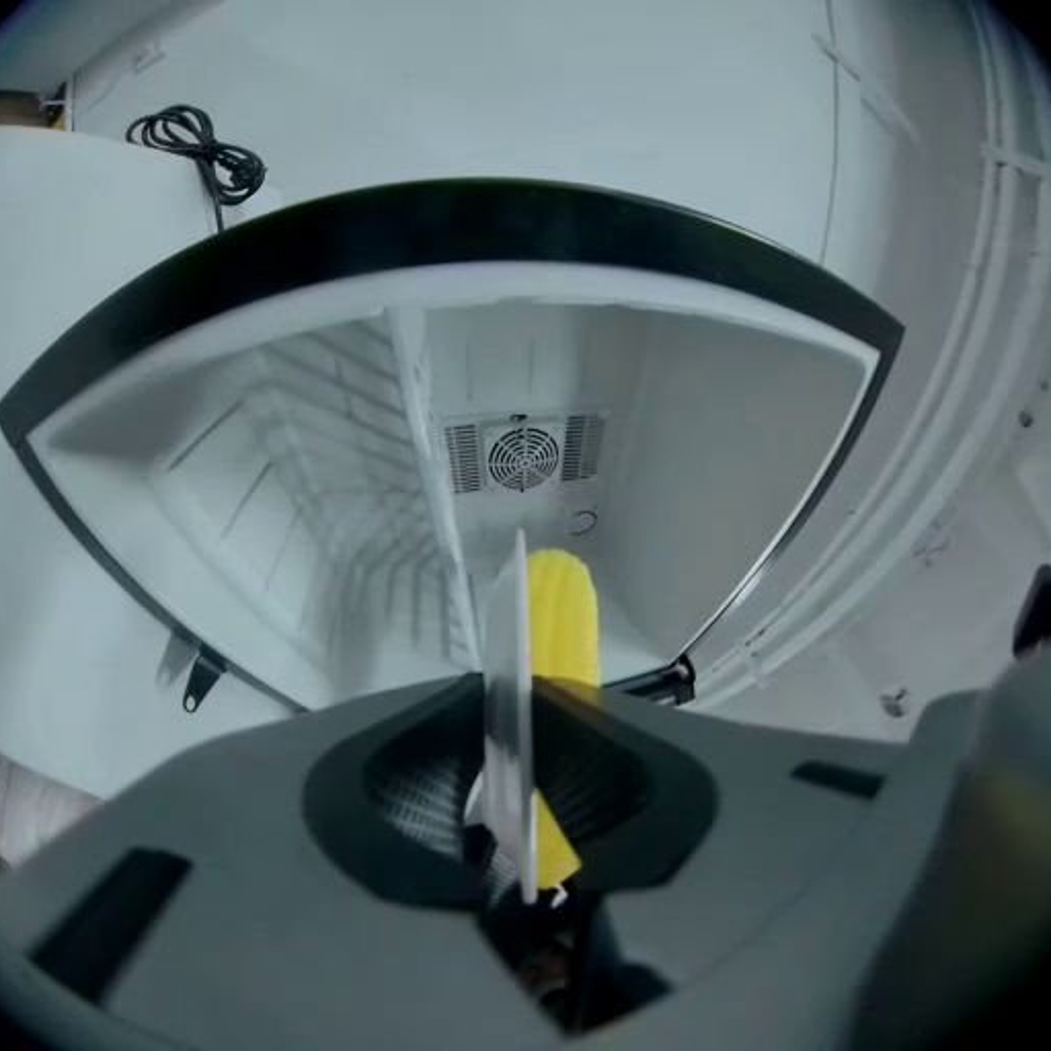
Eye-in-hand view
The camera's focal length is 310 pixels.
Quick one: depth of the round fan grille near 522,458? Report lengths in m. The distance from the camera to the round fan grille near 522,458 is 0.336 m.
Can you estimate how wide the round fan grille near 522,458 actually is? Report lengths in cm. For the round fan grille near 522,458, the width is 7.7 cm.
